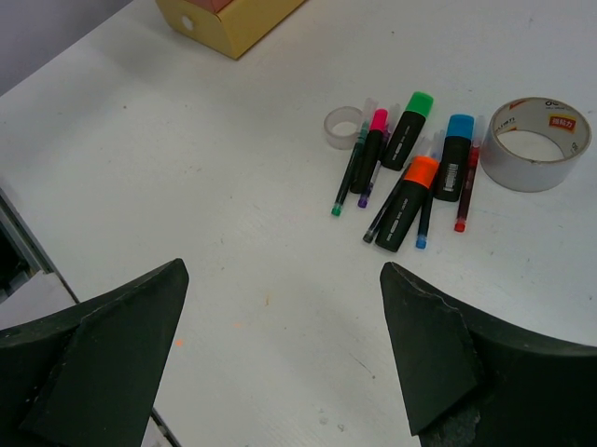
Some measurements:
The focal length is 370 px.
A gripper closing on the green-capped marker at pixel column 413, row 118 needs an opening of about 2.7 centimeters.
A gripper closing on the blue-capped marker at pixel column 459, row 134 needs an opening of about 2.5 centimeters.
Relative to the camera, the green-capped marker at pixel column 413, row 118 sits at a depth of 41.1 centimeters.
